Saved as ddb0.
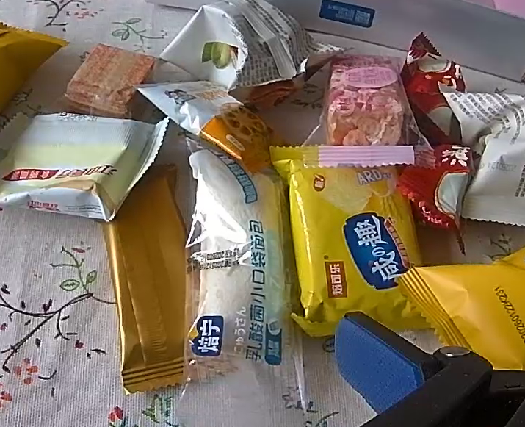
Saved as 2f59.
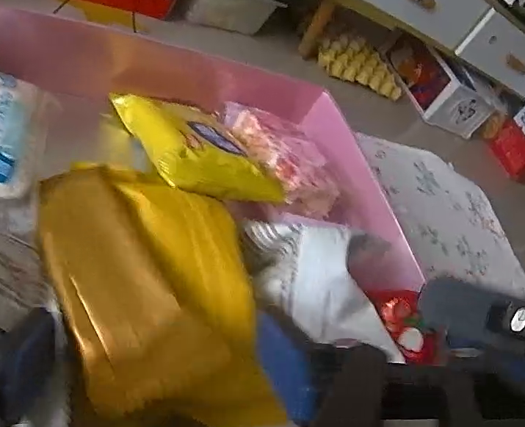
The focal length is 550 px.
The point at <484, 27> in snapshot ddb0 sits 28.8 centimeters from the camera.
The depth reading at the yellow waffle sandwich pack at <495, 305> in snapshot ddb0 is 18.6 centimeters.
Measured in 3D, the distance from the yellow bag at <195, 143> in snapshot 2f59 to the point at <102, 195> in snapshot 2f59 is 6.0 centimeters.
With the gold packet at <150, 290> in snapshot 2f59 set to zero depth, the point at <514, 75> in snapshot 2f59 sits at 131.1 centimeters.
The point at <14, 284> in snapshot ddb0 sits 21.0 centimeters from the camera.
